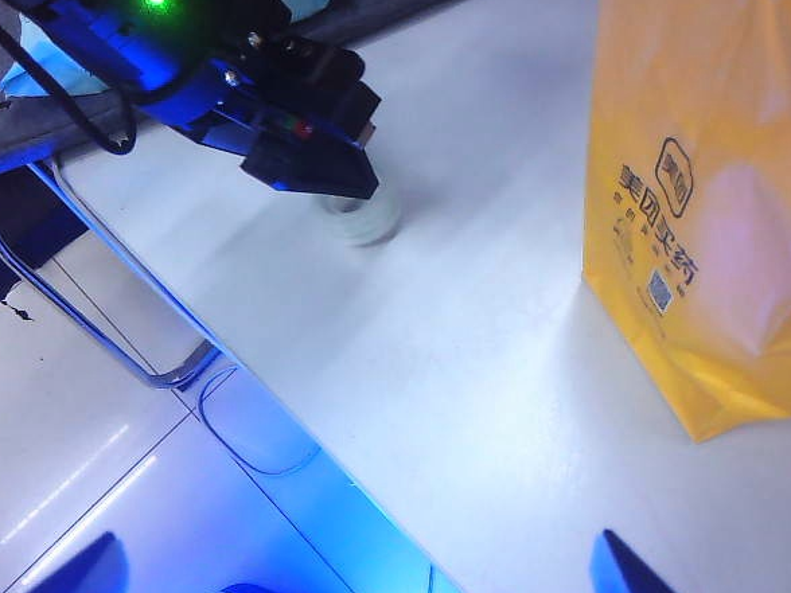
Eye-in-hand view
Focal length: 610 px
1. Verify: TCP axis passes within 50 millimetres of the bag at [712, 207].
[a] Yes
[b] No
[b]
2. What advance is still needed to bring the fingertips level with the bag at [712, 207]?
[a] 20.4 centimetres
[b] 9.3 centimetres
[b]
